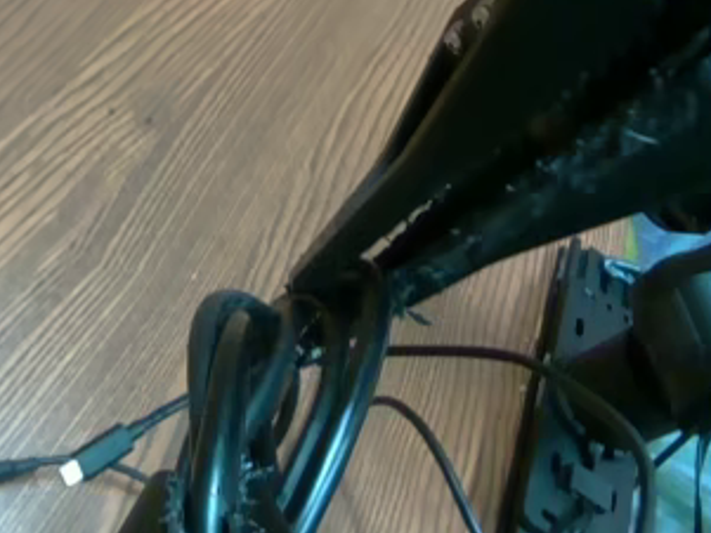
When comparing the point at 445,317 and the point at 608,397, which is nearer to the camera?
the point at 608,397

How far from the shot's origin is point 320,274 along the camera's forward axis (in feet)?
0.47

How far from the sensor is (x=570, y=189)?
13.1cm

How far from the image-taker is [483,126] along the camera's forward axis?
13.0 cm

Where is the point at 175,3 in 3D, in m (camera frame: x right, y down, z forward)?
(-0.136, -0.200, 0.563)

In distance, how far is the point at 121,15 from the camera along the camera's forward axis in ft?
1.74

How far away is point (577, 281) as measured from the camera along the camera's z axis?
1.937ft

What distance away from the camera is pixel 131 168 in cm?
46.5

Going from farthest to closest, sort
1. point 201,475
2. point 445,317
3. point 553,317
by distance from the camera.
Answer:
point 553,317
point 445,317
point 201,475

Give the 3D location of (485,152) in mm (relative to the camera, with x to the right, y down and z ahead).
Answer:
(21, -19, 132)

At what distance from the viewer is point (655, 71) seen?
127 millimetres

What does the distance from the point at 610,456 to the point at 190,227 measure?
0.29 meters

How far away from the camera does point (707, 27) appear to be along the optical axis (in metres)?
0.12

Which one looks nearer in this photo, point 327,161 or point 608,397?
point 608,397

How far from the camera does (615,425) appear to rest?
47.0 centimetres

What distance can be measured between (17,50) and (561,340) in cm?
40.7

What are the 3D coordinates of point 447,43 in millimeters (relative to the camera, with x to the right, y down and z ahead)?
(19, -48, 171)

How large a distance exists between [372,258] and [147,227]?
33.3 centimetres

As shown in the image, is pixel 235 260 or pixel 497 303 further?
pixel 497 303

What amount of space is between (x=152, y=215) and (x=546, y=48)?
365 mm

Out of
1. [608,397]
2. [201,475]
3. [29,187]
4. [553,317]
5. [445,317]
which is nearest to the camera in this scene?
[201,475]

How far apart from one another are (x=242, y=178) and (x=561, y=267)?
0.857 ft

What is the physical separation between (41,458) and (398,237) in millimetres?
277
